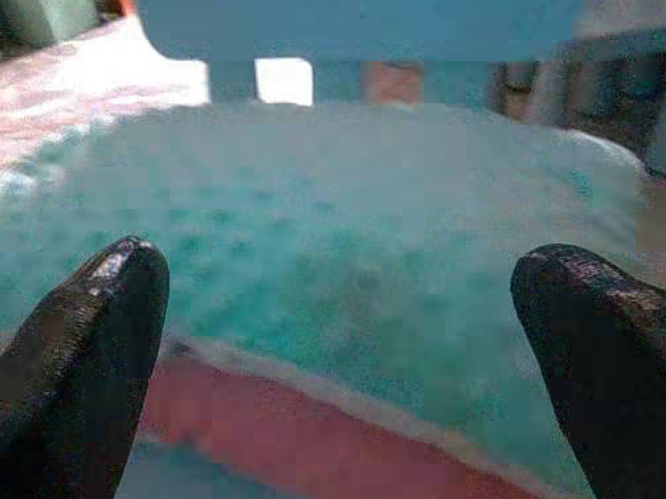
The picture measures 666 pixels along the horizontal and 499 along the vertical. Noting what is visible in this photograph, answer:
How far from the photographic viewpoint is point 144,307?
0.282ft

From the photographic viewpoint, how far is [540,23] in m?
0.367

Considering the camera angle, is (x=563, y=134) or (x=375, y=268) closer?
(x=375, y=268)

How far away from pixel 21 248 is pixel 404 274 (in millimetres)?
199

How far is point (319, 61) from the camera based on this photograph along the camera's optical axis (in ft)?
1.386

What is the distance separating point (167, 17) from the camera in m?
0.436

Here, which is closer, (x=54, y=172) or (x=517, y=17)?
(x=54, y=172)

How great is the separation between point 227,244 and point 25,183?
0.166 meters

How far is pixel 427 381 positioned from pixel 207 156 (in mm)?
170

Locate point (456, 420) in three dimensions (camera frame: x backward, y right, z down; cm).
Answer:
(-19.0, 4.2, 5.9)

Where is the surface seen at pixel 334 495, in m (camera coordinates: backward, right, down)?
(-0.257, 0.000, 0.115)

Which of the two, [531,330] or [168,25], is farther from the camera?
[168,25]

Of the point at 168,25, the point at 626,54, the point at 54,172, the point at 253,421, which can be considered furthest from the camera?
the point at 626,54

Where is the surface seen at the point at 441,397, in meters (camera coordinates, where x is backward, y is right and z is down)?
(-0.192, 0.037, 0.051)

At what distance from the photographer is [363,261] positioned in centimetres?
21.2

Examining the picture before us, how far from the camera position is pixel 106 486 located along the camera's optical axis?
0.245ft

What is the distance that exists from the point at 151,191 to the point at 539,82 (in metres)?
0.843

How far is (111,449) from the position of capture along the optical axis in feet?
0.245

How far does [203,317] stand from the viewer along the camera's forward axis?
225 millimetres

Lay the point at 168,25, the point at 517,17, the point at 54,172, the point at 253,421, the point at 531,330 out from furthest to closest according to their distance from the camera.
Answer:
the point at 168,25 → the point at 517,17 → the point at 54,172 → the point at 253,421 → the point at 531,330

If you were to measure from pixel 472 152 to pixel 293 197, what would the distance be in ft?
0.333

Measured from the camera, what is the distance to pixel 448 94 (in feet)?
1.343

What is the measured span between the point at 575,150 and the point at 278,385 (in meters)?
0.202
